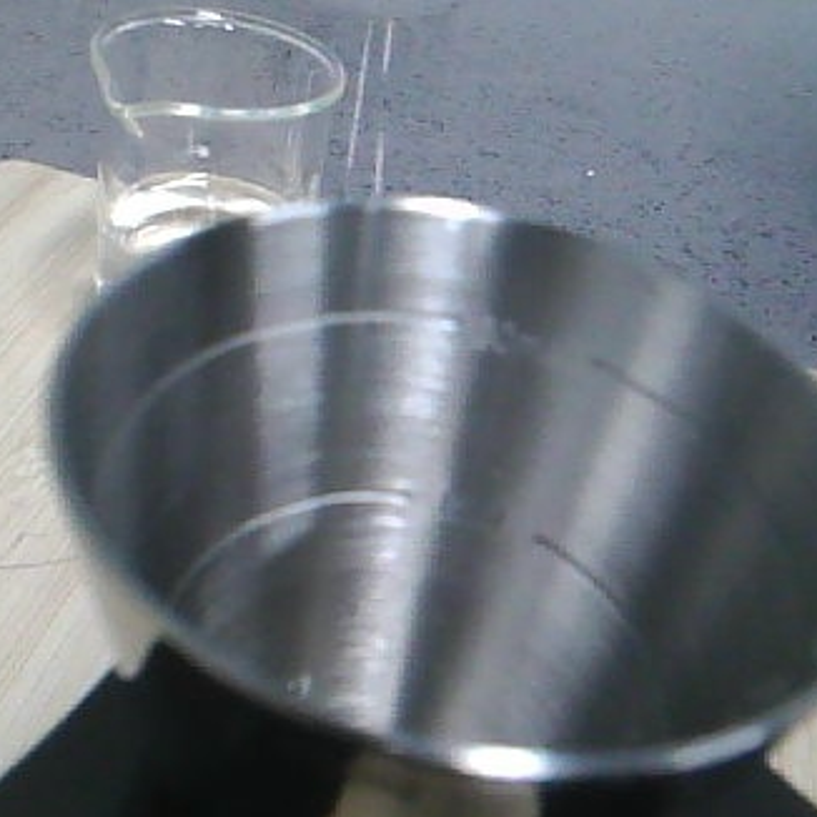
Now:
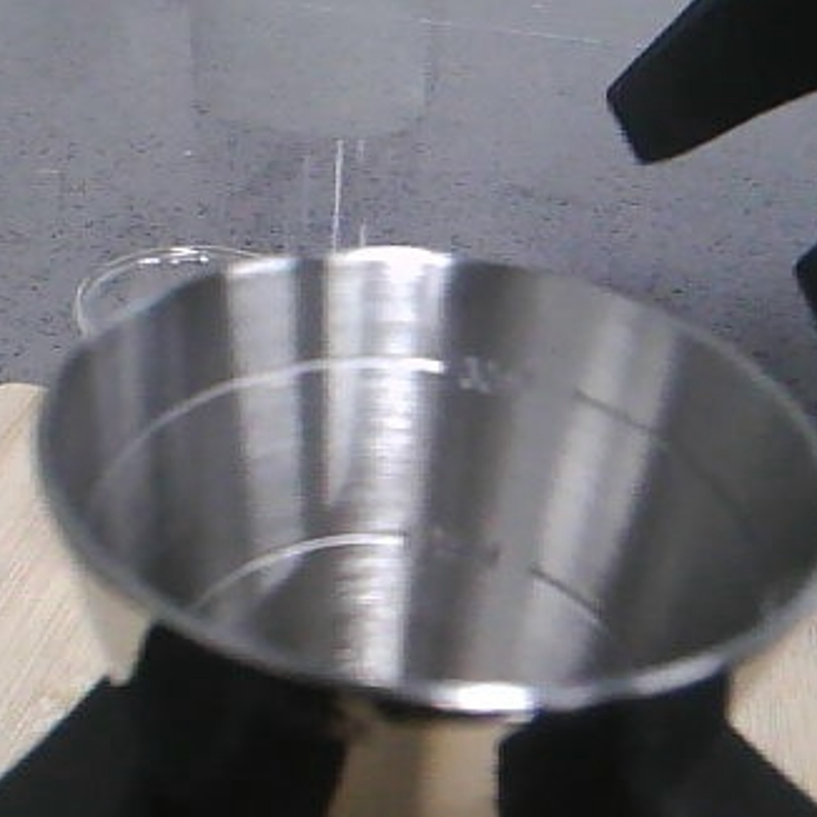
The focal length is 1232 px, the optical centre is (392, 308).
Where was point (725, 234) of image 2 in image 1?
[762, 115]
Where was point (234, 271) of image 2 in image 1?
moved
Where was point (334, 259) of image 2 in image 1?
moved
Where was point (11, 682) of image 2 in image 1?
out of view
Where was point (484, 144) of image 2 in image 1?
[523, 6]
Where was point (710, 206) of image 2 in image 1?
[749, 88]
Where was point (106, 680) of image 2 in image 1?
on the gripper
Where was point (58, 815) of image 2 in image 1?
on the gripper
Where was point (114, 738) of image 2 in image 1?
on the gripper
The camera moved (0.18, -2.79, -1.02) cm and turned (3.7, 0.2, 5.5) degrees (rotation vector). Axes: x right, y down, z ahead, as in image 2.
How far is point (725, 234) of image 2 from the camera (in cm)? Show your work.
Match in image 1: (762, 115)
Lens distortion: small
Corrected for the turn = (762, 115) rotated by (-3.7, -0.2, -5.5) degrees = (738, 162)
Parallax in y = 162 - 234 = -72 px
Pixels from centre = 162 - 308 = -146 px
Depth = (focal length · move down - pixels from centre · move ahead) / parallax = (1232 · (-2.79) - (-146) · (-1.02)) / (-72) = (-3437.28 - 148.92) / (-72) = -3586.2 / (-72) = 49.8 cm
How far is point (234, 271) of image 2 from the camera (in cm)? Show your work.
Match in image 1: it moved, so can't triangulate
Depth ≈ 8.6 cm
